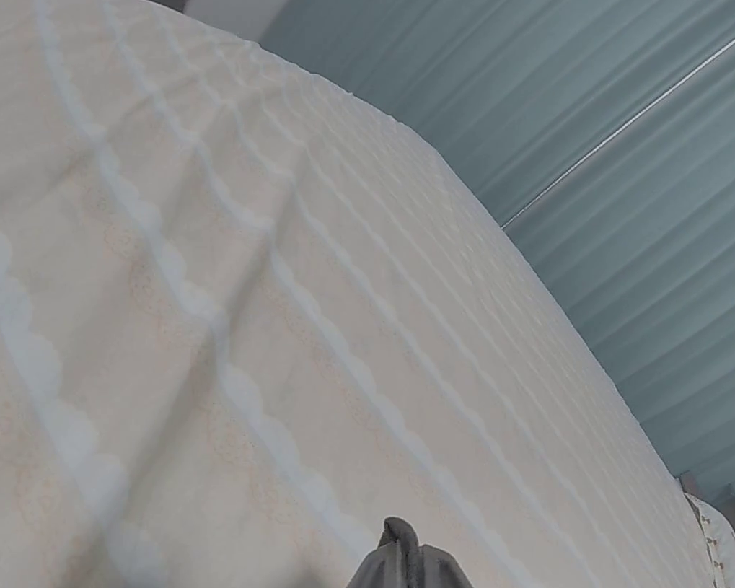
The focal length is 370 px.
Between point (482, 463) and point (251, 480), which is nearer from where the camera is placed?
point (251, 480)

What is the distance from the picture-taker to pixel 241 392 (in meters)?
0.16

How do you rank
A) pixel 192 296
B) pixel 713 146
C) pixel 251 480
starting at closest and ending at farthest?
pixel 251 480 < pixel 192 296 < pixel 713 146

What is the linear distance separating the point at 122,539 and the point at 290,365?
114mm

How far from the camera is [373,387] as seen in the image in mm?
223

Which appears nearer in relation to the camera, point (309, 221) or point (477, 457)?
point (477, 457)

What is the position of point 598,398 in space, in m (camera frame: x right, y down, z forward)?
(0.481, 0.206, 0.670)

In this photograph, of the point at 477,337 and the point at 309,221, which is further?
the point at 477,337

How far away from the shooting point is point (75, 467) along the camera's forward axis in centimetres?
9.6

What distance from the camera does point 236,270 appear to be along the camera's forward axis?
0.20 metres

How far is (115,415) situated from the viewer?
115 millimetres

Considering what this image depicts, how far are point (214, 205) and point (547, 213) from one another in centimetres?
136.2

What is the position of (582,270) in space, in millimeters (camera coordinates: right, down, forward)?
(805, -110, 1288)

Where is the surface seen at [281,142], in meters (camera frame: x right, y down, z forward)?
(-0.088, -0.155, 0.376)

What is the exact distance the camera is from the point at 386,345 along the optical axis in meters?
0.26

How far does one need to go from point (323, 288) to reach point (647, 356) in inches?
57.69

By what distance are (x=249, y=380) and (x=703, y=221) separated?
1.56 m

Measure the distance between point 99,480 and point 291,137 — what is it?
382mm

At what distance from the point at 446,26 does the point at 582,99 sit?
2.099ft

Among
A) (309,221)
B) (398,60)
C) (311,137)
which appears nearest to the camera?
(309,221)

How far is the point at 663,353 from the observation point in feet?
3.81

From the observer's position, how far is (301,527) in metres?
0.14

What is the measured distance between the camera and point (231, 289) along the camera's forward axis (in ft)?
0.62
